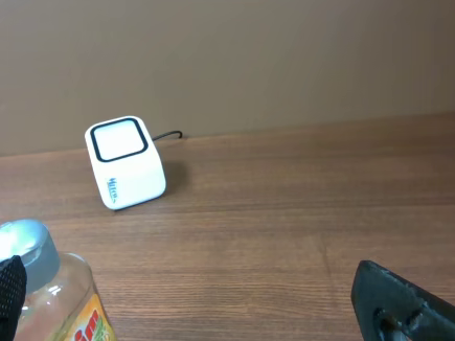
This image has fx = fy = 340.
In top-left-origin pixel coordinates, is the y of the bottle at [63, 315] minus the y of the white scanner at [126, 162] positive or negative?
positive
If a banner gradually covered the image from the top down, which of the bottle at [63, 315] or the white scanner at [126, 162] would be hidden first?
the white scanner
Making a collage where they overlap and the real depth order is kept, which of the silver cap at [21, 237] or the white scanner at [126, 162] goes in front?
the silver cap
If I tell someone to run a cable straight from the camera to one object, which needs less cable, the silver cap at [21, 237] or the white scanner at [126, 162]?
the silver cap
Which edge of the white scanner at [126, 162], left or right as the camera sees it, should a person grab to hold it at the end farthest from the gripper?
left
